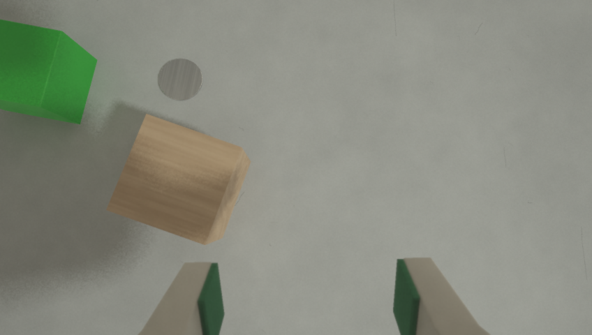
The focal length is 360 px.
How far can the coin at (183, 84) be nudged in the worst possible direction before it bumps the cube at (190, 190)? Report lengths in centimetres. 2.0 cm
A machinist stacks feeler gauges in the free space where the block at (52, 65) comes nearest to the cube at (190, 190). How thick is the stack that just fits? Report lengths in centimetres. 5.2 cm
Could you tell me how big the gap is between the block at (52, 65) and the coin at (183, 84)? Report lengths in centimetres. 3.7 cm
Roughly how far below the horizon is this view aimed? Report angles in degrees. 83°
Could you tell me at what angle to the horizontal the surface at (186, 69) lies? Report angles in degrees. 0°
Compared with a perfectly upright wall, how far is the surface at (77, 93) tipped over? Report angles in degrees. 0°
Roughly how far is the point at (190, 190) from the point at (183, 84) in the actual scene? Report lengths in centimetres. 7.8 cm
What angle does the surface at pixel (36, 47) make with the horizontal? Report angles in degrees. 0°
